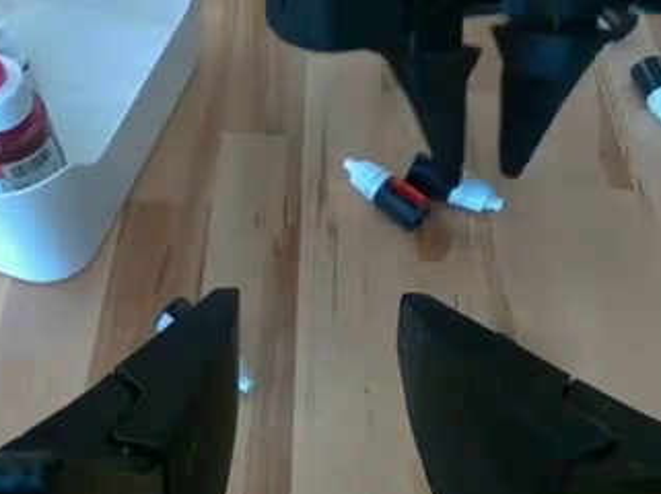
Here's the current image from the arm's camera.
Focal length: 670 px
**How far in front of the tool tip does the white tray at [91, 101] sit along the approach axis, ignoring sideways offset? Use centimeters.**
28.0 centimeters

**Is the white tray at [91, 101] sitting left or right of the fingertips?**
left

